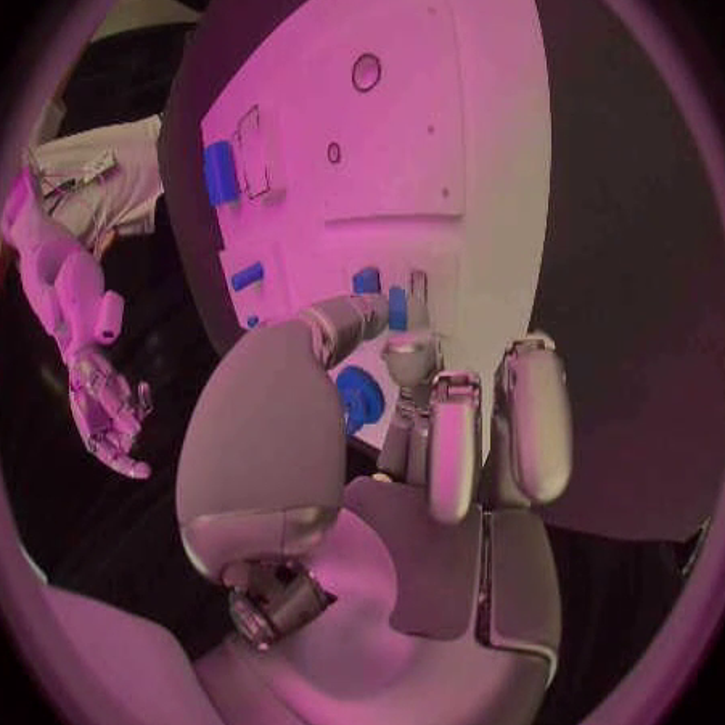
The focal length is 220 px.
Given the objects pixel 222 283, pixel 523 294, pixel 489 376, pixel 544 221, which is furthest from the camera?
pixel 222 283

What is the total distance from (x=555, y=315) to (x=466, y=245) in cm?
6.7

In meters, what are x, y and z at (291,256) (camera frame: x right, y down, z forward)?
(-0.065, -0.077, 0.183)

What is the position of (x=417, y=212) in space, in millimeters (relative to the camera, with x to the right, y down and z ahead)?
(32, -70, 113)

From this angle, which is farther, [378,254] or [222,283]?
[222,283]

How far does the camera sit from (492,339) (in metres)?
0.125

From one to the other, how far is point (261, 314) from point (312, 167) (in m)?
0.155

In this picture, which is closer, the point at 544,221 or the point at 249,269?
the point at 544,221

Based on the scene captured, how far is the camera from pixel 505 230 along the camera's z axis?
96 mm

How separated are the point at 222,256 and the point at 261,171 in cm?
15.0

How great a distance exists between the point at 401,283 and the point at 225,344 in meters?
0.384

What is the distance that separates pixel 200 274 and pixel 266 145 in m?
0.318

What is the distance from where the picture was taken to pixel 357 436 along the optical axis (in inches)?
9.28

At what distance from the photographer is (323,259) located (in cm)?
16.6

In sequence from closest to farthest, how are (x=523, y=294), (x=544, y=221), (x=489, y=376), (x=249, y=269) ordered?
(x=544, y=221) → (x=523, y=294) → (x=489, y=376) → (x=249, y=269)

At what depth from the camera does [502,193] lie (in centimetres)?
8.8

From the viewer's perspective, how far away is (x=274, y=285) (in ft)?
0.694

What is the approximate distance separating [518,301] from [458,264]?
0.134 ft

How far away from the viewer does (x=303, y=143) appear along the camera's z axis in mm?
129

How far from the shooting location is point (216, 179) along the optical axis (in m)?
0.165

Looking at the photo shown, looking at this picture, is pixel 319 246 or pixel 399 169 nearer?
pixel 399 169

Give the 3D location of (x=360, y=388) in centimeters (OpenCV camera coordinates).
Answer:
(-0.2, 1.8, 19.0)

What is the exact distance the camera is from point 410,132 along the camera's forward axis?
0.093m
